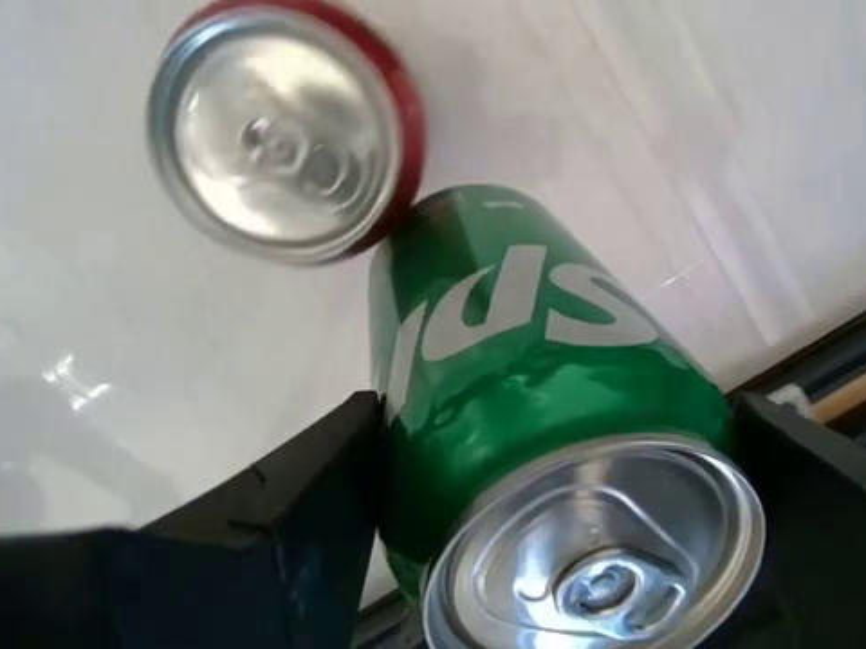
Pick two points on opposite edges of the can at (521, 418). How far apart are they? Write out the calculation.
Physical size ≈ 5.1 cm
Edges: (388, 425), (727, 409)
Size in the image = sqrt((727 - 388)^2 + (425 - 409)^2) = 339 px
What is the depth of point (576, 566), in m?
0.079
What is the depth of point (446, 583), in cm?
7.6
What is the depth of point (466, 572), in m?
0.077
